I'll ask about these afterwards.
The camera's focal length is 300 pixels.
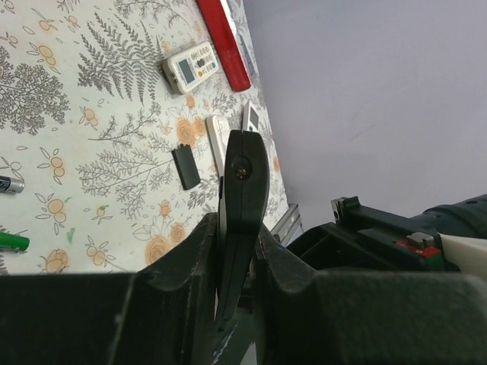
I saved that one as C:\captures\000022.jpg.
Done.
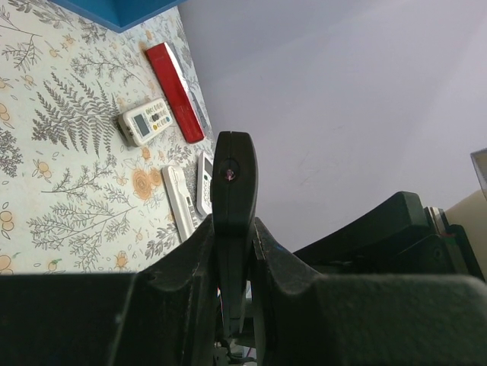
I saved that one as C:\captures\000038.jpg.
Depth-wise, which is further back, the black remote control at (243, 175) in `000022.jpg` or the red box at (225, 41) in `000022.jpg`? The red box
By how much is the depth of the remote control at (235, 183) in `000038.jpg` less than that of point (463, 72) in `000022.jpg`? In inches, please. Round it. 20 inches
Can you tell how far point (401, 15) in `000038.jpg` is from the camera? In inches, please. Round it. 27 inches
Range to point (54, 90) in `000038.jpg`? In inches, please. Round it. 12 inches
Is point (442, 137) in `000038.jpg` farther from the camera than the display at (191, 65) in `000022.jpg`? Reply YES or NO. YES
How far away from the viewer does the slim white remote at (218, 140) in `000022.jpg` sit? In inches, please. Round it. 18 inches
